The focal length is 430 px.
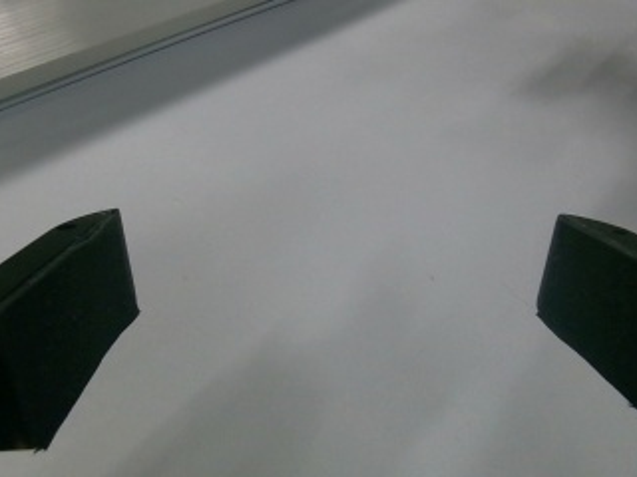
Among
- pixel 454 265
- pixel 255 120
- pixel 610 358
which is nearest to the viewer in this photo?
pixel 610 358

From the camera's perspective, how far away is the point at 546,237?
189 mm

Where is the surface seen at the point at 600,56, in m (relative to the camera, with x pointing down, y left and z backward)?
(-0.121, -0.187, -0.290)

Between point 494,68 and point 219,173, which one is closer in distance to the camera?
point 219,173

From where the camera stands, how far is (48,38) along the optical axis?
0.210 metres

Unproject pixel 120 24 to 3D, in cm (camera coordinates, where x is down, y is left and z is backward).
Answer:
(-11.3, 10.4, -22.3)

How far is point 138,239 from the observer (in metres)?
0.165

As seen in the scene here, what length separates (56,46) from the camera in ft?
0.678

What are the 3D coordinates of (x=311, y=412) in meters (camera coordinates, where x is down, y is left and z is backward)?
(0.054, 0.002, -0.134)

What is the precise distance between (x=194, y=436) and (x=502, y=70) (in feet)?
0.859

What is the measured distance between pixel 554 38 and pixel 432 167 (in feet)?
0.571

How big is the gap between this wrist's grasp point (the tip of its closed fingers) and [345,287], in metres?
0.054

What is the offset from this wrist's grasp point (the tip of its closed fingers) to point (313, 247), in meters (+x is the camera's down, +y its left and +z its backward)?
(0.002, 0.009, -0.060)

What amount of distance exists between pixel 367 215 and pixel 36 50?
0.581ft

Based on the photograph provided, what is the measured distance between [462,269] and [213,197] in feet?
0.349

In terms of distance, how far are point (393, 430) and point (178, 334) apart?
0.249 feet

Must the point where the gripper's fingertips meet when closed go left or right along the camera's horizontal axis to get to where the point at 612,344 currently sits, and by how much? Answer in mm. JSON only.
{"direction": "right", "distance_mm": 46}

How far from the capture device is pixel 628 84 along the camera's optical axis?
27.3cm

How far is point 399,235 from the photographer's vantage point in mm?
181

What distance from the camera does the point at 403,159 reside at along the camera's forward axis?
8.23 inches

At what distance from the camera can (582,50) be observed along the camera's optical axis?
292mm

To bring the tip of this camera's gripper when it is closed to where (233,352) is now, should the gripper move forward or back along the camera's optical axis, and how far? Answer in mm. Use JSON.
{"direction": "forward", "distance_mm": 31}

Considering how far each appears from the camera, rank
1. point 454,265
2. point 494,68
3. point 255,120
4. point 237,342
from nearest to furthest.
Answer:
point 237,342 < point 454,265 < point 255,120 < point 494,68

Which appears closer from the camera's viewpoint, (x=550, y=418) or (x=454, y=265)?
(x=550, y=418)

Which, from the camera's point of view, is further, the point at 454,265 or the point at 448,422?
the point at 454,265

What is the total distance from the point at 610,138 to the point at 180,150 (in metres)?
0.226

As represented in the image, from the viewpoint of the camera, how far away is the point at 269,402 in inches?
5.29
